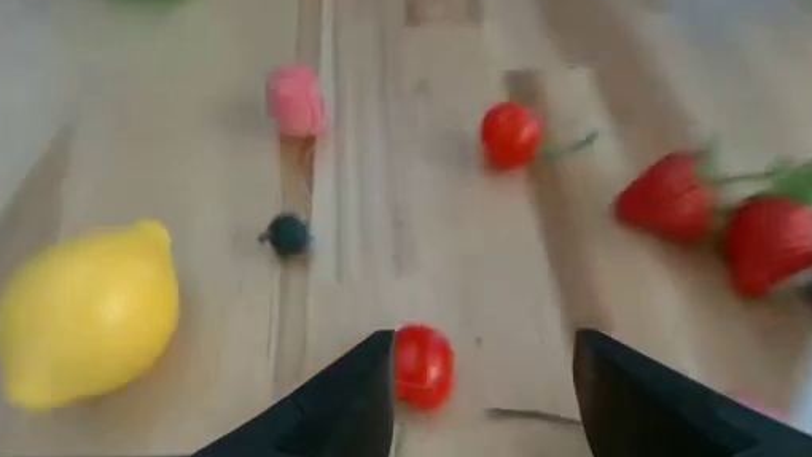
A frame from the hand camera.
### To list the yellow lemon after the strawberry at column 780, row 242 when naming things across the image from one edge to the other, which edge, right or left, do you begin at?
Right

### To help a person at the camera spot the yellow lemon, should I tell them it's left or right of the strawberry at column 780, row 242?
Left

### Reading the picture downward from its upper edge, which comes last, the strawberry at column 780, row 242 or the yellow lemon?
The yellow lemon

